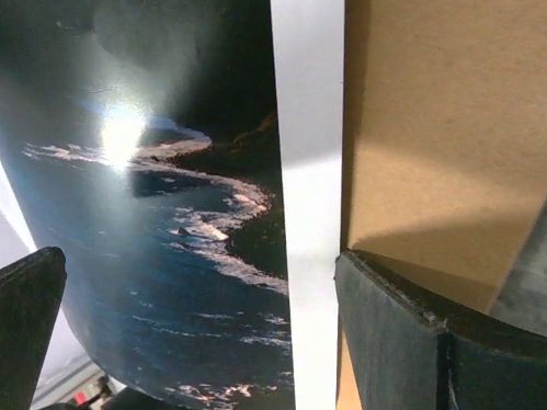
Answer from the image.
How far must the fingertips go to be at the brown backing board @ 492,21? 9.8 centimeters.
